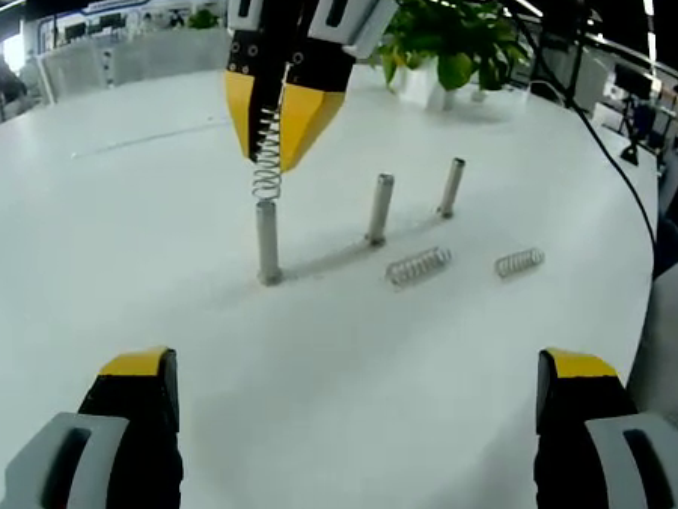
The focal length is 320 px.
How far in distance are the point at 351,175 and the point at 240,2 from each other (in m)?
0.245

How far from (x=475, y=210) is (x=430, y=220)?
6.4 centimetres

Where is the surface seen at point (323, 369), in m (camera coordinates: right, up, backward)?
(-0.009, -0.063, -0.167)

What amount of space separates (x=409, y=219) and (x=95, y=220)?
30.2 cm

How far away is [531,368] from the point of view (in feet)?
0.550

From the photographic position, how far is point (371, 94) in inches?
27.49

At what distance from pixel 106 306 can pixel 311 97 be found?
0.618 ft

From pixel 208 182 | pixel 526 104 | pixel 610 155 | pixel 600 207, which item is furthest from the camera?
pixel 526 104

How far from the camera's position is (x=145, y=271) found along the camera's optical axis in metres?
0.204

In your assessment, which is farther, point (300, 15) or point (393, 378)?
point (393, 378)

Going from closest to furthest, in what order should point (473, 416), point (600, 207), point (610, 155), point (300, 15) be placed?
1. point (300, 15)
2. point (473, 416)
3. point (600, 207)
4. point (610, 155)

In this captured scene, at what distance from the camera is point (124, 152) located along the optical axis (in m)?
0.356

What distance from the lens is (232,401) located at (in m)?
0.146

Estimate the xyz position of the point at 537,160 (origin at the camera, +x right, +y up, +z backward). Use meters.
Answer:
(0.356, 0.161, -0.475)

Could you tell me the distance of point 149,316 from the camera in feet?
0.579

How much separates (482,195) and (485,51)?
41.5 centimetres

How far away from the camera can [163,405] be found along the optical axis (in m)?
0.072

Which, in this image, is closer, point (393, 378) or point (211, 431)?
point (211, 431)

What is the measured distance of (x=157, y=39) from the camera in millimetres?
716

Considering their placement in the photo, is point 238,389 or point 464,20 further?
point 464,20

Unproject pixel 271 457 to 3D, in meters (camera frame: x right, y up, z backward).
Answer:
(-0.032, -0.096, -0.126)

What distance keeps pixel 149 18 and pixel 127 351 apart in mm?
6548

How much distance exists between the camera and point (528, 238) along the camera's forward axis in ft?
0.917
